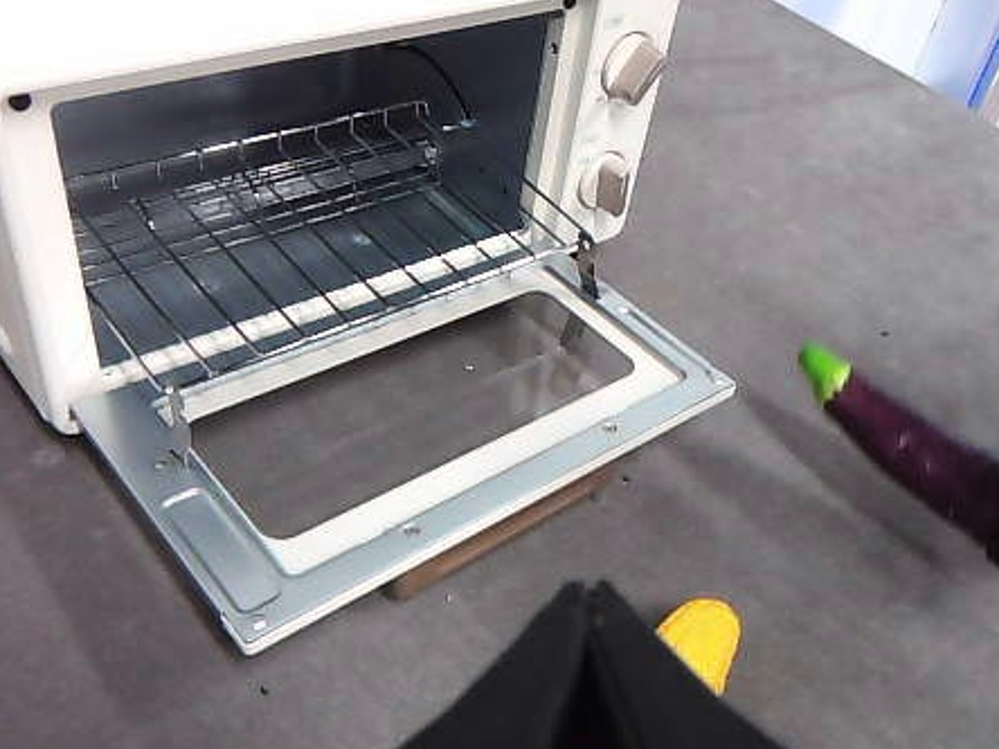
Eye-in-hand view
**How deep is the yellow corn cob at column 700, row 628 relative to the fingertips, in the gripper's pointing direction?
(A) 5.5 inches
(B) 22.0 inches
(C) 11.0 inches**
C

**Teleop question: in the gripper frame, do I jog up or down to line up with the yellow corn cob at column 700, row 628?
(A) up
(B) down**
B

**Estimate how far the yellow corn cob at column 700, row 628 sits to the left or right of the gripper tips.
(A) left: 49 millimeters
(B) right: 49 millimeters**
B

